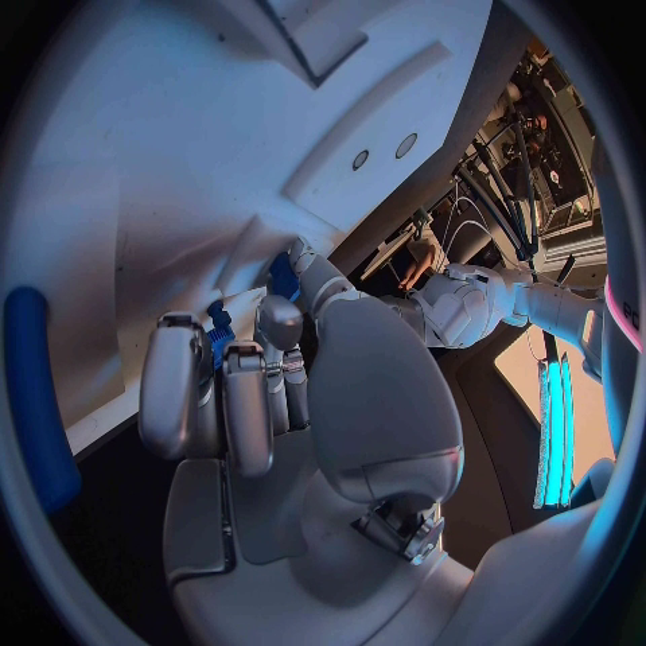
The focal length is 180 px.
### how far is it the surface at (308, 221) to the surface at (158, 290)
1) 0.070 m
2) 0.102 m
2) 0.102 m

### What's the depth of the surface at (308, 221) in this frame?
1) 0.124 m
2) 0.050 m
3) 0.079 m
1) 0.124 m

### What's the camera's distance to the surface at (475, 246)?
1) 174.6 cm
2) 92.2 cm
2) 92.2 cm

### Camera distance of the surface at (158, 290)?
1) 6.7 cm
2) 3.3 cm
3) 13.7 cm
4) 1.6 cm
1) 6.7 cm

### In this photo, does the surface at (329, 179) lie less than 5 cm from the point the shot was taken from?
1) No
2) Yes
1) No

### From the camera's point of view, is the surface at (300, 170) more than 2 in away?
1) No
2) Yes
2) Yes

